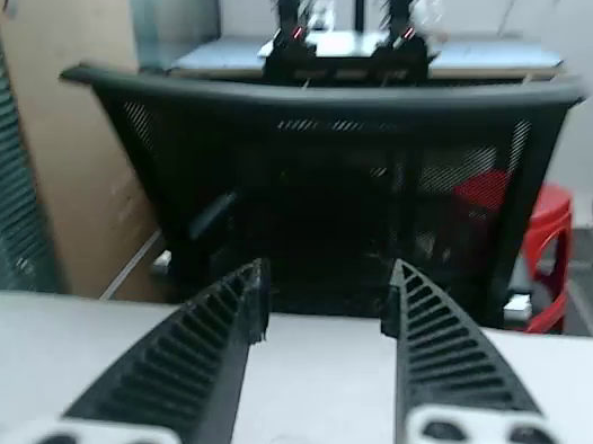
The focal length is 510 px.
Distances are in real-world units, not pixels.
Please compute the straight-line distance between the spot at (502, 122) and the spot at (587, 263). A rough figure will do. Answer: The straight-line distance between the spot at (502, 122) and the spot at (587, 263) is 166 cm.
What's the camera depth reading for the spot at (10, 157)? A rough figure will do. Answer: The distance between the lens and the spot at (10, 157) is 85 cm.
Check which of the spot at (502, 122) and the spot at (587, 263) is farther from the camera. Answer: Out of the spot at (502, 122) and the spot at (587, 263), the one further from the camera is the spot at (587, 263).
